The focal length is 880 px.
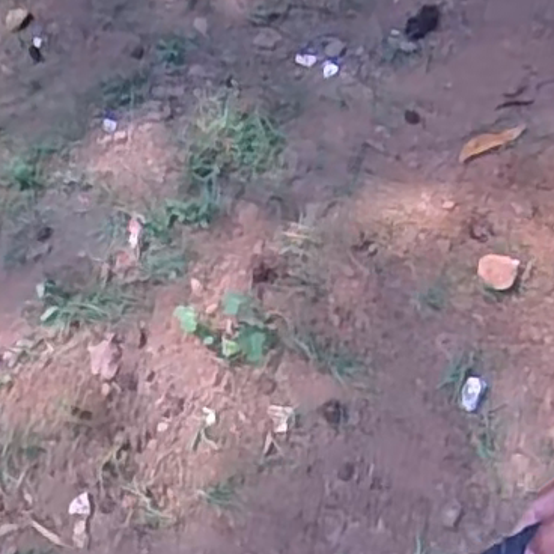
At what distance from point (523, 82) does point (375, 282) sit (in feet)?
1.868

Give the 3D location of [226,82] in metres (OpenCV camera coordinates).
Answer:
(-0.101, -0.387, 1.796)

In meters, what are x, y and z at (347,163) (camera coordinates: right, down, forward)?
(0.131, -0.211, 1.677)

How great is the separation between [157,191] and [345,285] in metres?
0.418

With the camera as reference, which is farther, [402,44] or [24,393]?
[402,44]

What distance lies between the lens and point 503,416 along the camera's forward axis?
51.77 inches

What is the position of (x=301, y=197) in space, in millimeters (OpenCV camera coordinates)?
(45, -144, 1644)

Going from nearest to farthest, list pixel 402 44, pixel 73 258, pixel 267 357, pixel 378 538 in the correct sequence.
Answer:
pixel 378 538 < pixel 267 357 < pixel 73 258 < pixel 402 44

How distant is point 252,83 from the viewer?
180.0cm

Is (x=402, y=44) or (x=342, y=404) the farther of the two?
(x=402, y=44)

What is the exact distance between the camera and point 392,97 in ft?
5.821

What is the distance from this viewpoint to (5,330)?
4.938 feet

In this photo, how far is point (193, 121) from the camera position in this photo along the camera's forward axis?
1722 mm

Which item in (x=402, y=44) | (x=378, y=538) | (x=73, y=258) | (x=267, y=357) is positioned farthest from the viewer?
(x=402, y=44)

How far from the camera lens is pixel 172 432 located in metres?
1.337

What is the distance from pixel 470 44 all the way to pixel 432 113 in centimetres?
18.1

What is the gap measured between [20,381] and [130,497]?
11.59 inches

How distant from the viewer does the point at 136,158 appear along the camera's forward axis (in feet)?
5.616

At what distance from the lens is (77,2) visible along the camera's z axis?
199.1cm

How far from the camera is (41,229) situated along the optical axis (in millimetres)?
1620

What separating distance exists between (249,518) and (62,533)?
275 millimetres

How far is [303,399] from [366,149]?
57.0 cm

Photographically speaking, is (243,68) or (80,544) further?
(243,68)
